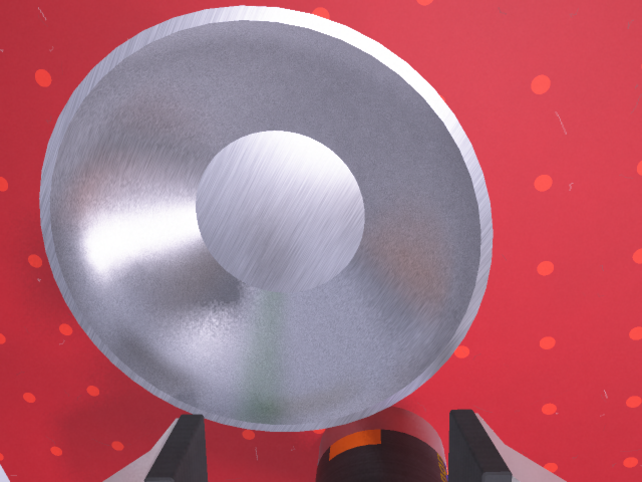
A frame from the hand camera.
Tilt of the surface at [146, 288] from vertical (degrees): 45 deg
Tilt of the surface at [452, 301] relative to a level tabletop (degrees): 57 deg
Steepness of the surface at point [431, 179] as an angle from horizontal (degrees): 48 deg
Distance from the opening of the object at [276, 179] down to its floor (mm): 36 mm
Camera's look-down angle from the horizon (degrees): 67 deg
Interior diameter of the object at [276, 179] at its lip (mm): 134 mm
